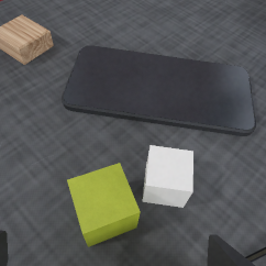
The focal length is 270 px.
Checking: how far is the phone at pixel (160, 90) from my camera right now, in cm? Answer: 23.1 cm
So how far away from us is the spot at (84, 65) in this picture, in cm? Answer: 24.3 cm
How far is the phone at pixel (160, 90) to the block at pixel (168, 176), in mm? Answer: 92 mm
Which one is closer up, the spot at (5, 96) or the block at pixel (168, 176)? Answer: the block at pixel (168, 176)
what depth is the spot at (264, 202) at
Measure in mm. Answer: 187 mm
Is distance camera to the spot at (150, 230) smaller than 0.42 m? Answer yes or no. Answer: yes
